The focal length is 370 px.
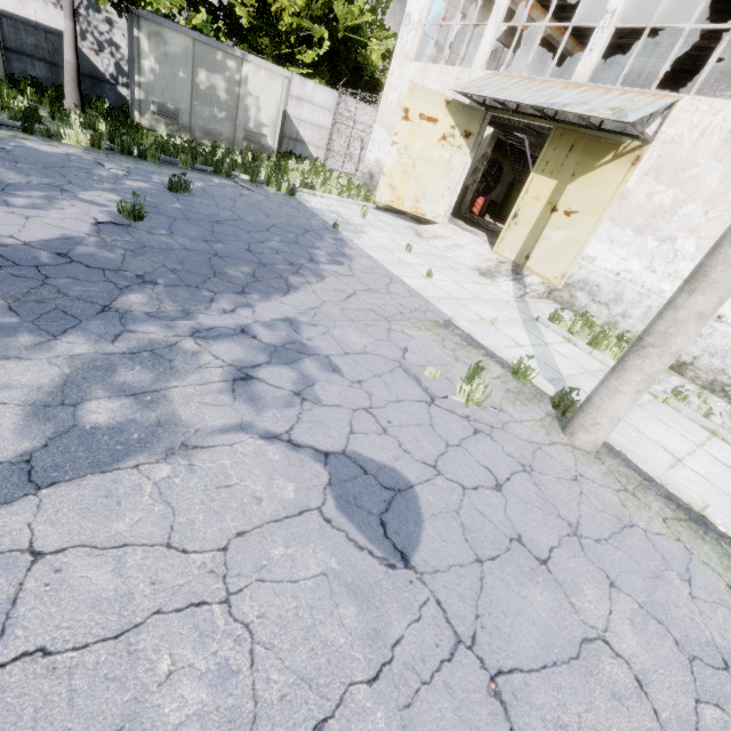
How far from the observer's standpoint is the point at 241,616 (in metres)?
2.12

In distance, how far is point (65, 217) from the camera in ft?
18.7

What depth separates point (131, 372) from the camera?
343 cm

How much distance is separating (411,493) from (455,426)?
4.26 feet

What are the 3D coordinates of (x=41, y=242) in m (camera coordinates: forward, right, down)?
(4.85, -4.30, -1.63)

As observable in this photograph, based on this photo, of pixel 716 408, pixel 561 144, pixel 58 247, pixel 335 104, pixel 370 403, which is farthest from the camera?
pixel 335 104

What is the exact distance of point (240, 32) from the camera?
720 inches

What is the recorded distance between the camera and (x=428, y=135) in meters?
13.0

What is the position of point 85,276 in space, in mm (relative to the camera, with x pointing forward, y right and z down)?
(4504, -3455, -1091)

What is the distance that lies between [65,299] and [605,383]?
6329 millimetres

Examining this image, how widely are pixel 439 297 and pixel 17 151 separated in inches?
365

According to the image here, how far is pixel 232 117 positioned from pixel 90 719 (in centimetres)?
1827

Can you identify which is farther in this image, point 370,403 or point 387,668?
point 370,403

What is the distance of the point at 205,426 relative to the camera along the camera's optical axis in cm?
318

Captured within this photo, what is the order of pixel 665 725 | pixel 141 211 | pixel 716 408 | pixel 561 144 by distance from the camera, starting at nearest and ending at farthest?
pixel 665 725 < pixel 141 211 < pixel 716 408 < pixel 561 144

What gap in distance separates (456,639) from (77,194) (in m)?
8.65

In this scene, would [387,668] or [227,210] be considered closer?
[387,668]

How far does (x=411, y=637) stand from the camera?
7.57ft

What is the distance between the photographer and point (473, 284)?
32.7ft

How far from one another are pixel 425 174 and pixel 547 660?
47.6 feet

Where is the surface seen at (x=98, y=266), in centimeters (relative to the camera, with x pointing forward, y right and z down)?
(480, -350, -130)

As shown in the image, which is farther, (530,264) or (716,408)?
(530,264)

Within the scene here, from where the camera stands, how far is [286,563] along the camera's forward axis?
96.2 inches
